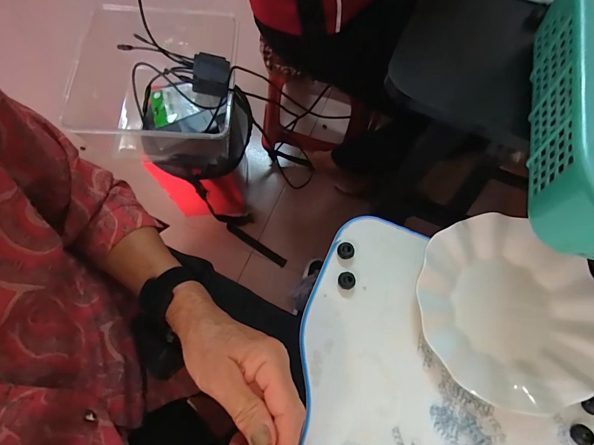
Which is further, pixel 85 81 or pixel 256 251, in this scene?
pixel 256 251

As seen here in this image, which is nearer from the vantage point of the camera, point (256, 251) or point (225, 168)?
point (225, 168)

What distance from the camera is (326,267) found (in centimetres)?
35.9

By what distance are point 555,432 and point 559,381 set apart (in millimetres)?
49

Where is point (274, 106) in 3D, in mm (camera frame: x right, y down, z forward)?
(-68, -342, 994)

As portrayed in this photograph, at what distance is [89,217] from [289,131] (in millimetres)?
767

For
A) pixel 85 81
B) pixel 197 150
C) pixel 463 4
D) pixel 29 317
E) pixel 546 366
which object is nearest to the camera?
pixel 29 317

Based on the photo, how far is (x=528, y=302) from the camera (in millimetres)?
348

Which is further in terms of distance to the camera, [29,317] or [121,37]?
[121,37]

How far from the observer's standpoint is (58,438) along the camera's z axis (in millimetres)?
308

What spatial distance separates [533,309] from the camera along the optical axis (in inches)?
13.61

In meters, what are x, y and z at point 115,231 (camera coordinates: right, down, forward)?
(-0.184, 0.010, 0.341)

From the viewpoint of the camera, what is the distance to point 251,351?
252mm

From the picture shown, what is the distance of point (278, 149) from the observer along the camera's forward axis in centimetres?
109.4

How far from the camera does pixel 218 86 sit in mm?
781

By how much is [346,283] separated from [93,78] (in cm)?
81.1

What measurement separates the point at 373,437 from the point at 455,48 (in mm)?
413

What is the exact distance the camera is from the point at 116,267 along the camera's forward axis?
13.21 inches

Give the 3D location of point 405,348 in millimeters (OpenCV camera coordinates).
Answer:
(108, 125, 334)

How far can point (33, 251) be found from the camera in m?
0.26

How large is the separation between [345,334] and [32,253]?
0.916 ft

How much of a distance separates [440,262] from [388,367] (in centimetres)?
11.8

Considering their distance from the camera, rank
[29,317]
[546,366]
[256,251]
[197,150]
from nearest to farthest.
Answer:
[29,317]
[546,366]
[197,150]
[256,251]
